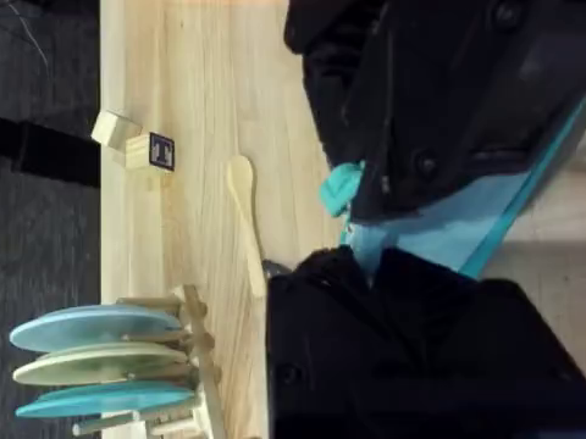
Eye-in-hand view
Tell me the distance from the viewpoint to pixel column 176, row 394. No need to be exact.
28 centimeters
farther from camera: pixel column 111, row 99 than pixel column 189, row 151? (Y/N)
Y
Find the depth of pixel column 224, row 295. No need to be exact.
34 centimeters
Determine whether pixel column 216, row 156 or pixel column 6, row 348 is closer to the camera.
pixel column 216, row 156
